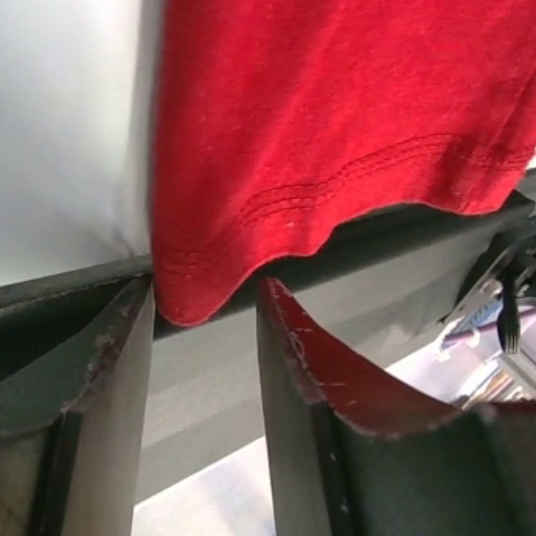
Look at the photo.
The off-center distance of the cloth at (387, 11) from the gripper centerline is 39 millimeters to the right.
